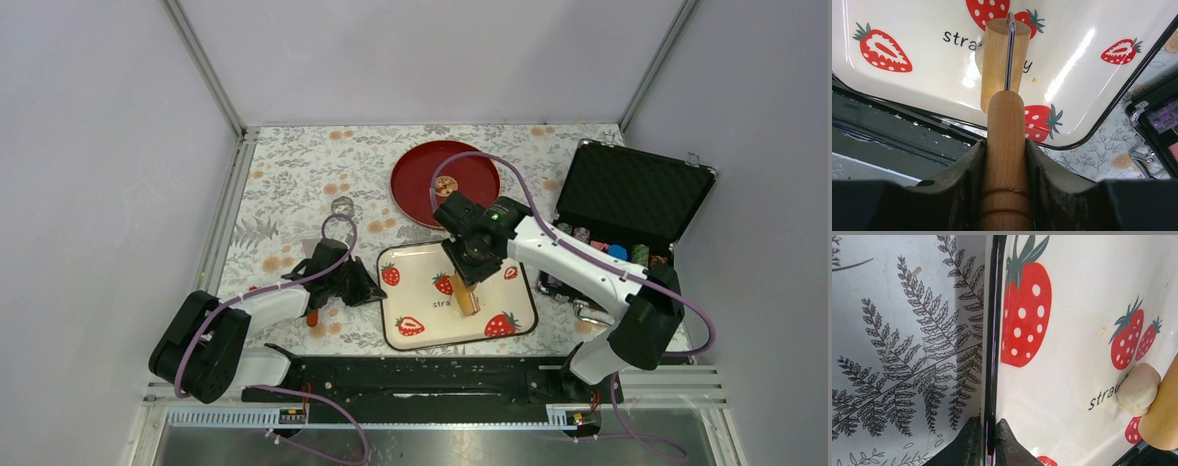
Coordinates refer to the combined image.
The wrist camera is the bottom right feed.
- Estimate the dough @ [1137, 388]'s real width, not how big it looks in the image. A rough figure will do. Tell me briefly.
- 30mm
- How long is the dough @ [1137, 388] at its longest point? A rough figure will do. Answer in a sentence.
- My estimate is 45mm.
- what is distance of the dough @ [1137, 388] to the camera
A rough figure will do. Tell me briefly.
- Depth: 247mm.
